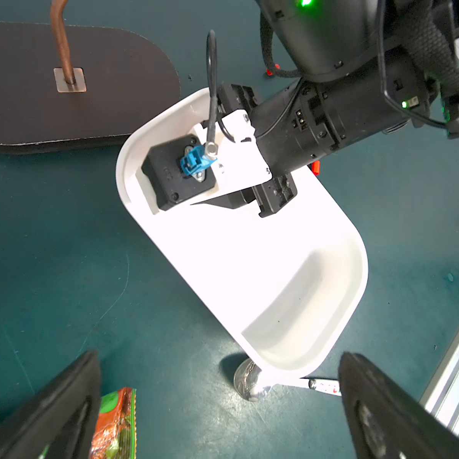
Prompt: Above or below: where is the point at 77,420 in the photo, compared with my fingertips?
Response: below

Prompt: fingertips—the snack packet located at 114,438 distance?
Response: 14.6 cm

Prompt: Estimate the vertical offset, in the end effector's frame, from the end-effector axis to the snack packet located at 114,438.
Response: 12.0 cm down

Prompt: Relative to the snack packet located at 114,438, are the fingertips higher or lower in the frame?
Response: higher

